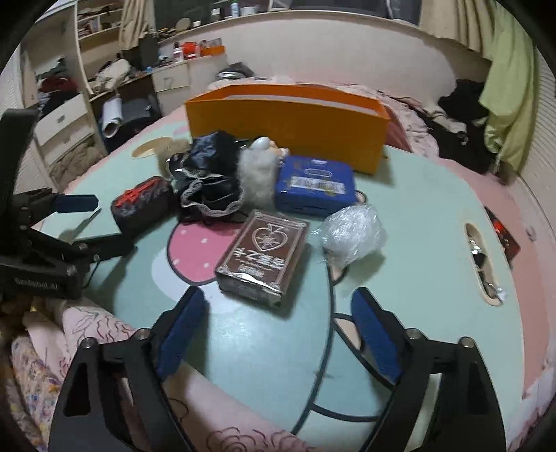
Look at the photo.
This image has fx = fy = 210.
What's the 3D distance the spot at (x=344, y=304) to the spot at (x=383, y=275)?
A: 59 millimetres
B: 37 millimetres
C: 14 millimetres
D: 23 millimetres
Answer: B
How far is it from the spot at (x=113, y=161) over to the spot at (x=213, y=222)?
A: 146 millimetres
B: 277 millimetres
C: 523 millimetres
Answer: B
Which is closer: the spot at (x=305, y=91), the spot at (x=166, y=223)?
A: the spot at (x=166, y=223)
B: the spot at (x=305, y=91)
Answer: A
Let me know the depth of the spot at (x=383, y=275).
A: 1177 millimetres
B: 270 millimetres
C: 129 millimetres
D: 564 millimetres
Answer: C
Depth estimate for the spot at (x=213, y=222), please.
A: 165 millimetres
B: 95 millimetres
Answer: A
